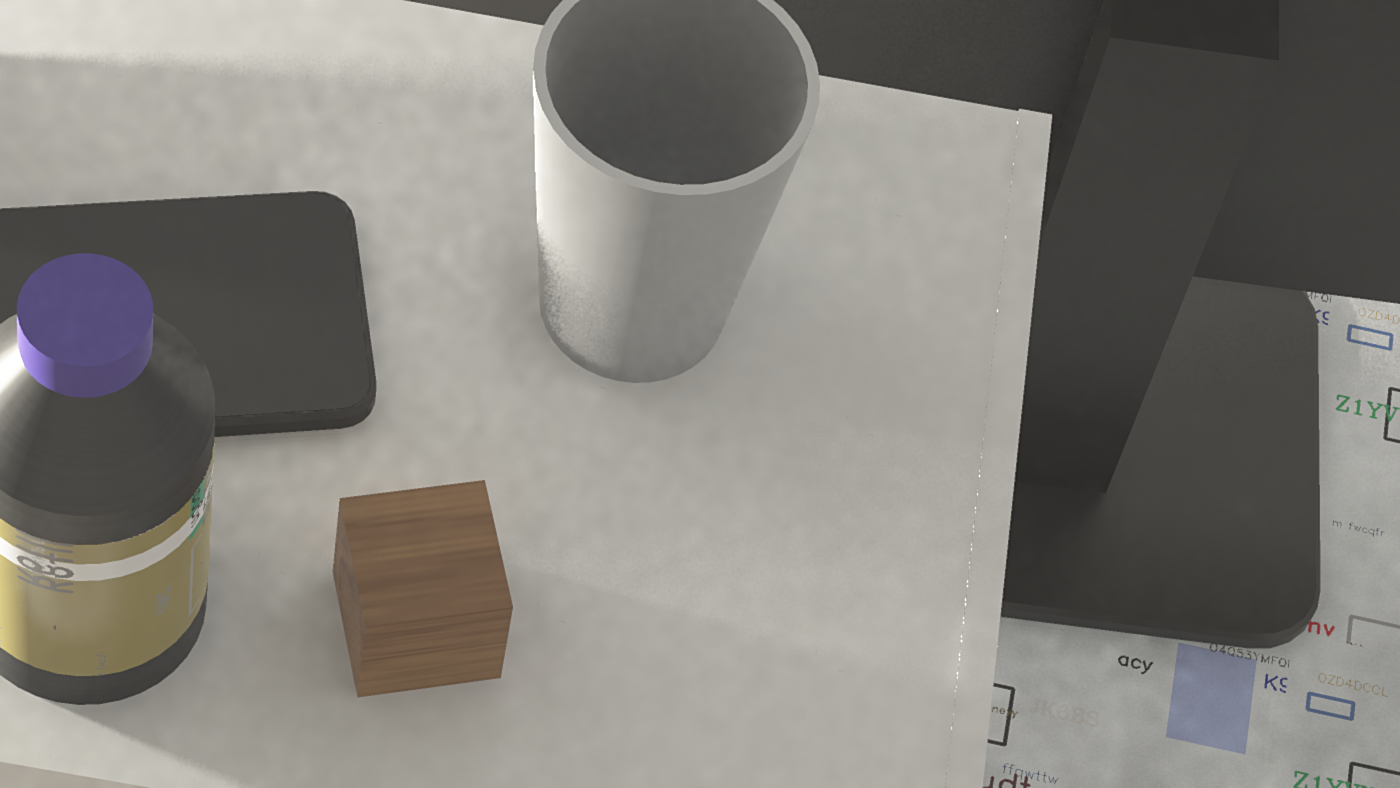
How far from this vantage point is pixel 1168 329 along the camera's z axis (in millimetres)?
1449

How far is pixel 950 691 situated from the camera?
40.86 inches

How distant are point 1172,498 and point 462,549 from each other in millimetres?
593

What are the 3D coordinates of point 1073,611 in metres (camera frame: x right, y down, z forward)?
(0.138, 0.080, 1.513)

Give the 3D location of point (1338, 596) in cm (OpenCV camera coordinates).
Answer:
(24.0, 7.6, 154.3)

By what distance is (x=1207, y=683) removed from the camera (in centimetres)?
151.5

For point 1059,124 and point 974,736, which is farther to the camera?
point 1059,124

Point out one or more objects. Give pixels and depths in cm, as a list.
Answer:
- bottle [100, 486]: 92.7 cm

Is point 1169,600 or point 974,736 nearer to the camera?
point 974,736

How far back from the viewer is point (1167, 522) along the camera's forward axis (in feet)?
5.049

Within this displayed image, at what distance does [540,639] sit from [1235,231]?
484mm

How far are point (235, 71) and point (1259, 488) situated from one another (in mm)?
567

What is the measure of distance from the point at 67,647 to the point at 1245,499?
2.200 ft

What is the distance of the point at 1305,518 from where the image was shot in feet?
5.077

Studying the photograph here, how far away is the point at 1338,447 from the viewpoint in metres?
1.579

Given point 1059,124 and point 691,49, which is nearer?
point 691,49

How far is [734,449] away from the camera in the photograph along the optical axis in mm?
1069

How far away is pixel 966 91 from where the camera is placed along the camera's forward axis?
1.386m
